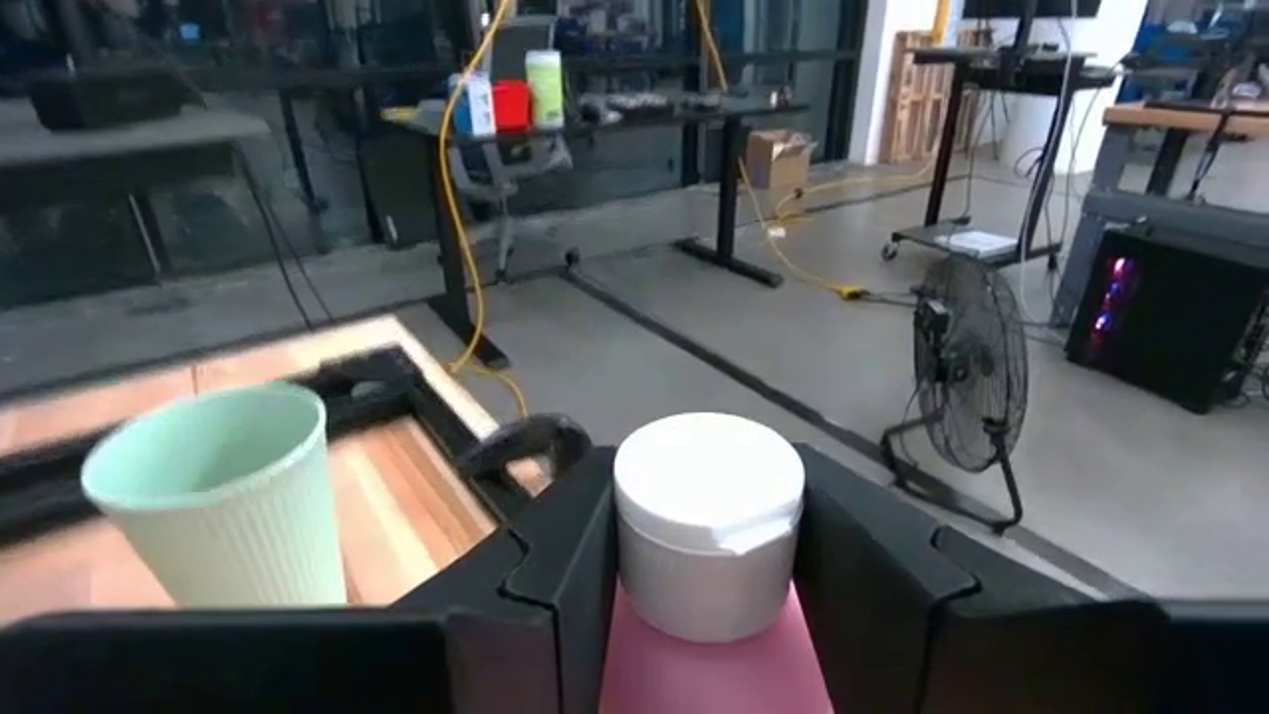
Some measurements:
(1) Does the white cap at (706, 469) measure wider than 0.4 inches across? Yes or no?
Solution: yes
